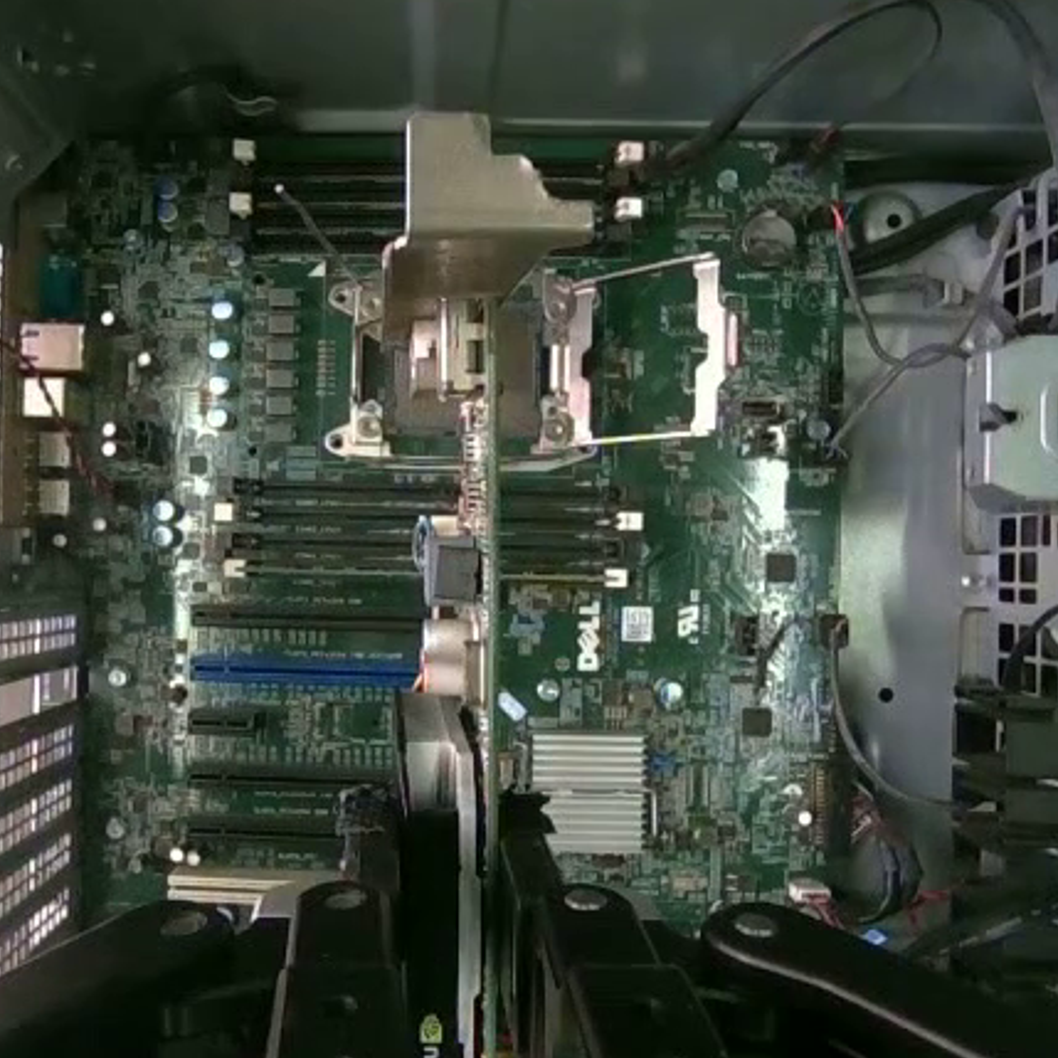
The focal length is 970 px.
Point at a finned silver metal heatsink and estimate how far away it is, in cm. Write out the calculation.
Pixel: (590, 790)
Endpoints: (589, 733), (589, 854)
Span in the image = 854 - 733 = 121 px
Actual span ~ 4.5 cm
Depth = focal length * actual span / span in the image = 970 * 4.5 / 121 = 36.1 cm
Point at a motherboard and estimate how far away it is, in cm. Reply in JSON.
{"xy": [346, 509], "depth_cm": 37.2}
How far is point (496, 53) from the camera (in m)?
0.32
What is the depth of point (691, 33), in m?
0.30
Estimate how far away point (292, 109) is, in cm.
36.8
